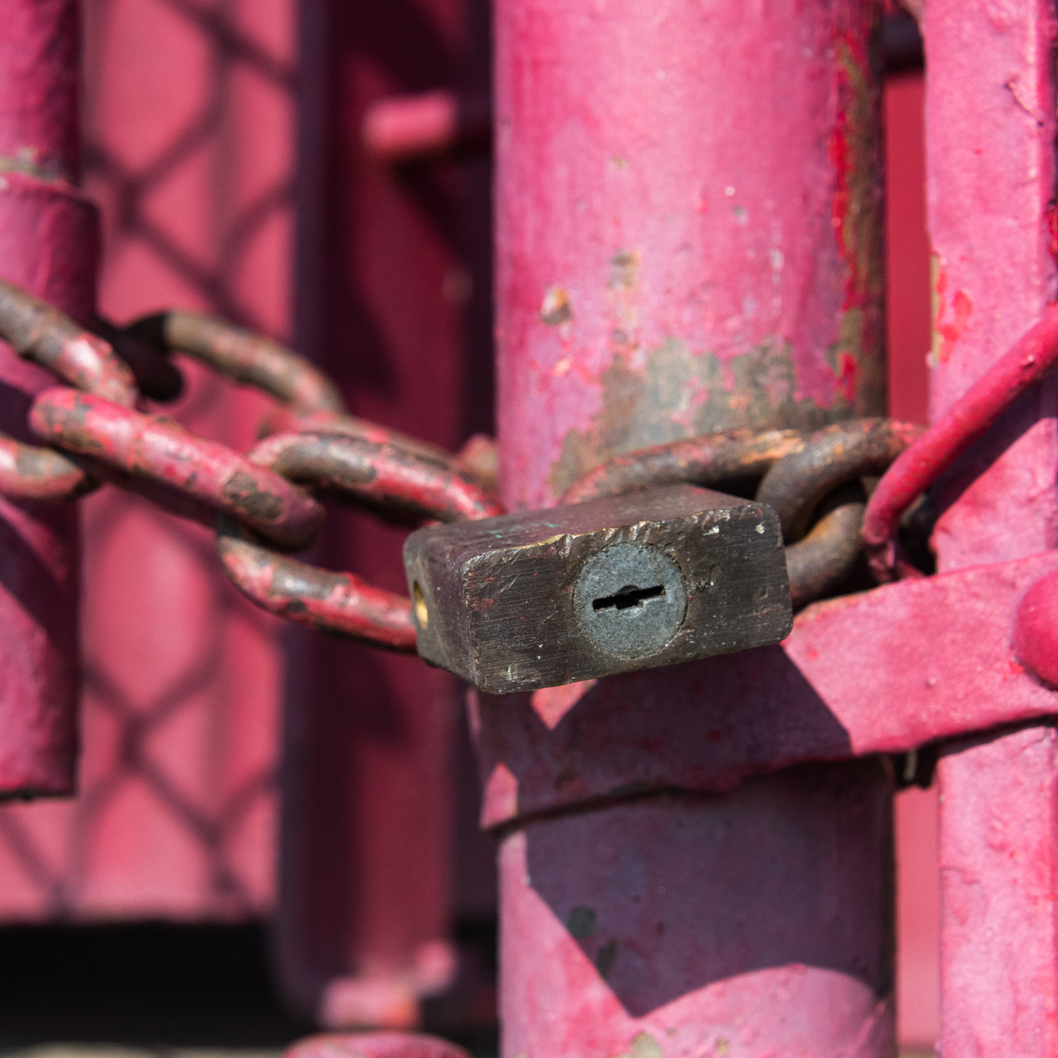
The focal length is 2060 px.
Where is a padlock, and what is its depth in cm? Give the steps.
Position in the image: (599, 588)
Edges: (415, 607), (781, 567)
Span in pixels = √((781 - 415)² + (607 - 567)²) = 368 px
Real span ≈ 6.0 cm
Distance from the camera = focal length · real span / span in pixels = 2060 · 6.0 / 368 = 33.6 cm
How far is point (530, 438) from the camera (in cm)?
39.8
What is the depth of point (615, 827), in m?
0.379
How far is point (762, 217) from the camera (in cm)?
38.1
